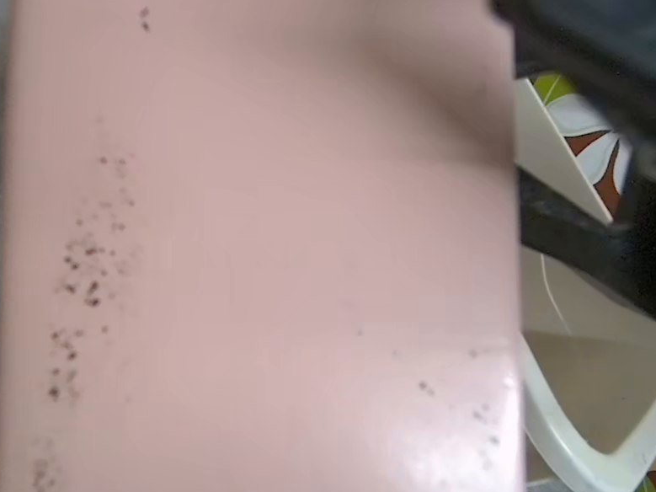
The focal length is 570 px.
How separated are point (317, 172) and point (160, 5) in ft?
0.092

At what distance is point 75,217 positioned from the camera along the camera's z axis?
6.5 cm

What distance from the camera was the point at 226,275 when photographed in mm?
67

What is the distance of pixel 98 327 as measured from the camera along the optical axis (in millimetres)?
65

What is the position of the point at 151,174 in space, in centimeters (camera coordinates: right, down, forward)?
(-2.2, -0.8, 6.7)

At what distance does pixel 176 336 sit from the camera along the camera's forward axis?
0.066 metres

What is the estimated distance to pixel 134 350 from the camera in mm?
65

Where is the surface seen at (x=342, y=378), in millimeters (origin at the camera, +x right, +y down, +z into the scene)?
(1, 15, 68)

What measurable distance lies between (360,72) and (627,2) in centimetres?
2.8

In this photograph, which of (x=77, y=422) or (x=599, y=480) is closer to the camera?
(x=77, y=422)

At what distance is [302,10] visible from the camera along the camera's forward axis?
71 mm

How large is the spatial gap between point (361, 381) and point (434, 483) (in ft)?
0.048

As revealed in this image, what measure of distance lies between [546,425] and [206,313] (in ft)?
0.515

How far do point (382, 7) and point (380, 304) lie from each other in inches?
1.36

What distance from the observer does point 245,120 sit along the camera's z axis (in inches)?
2.71

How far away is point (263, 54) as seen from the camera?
0.070 m

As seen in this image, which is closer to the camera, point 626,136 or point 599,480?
point 626,136

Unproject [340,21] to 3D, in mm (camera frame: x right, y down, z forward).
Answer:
(1, -26, 71)

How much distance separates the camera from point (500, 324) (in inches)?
2.83
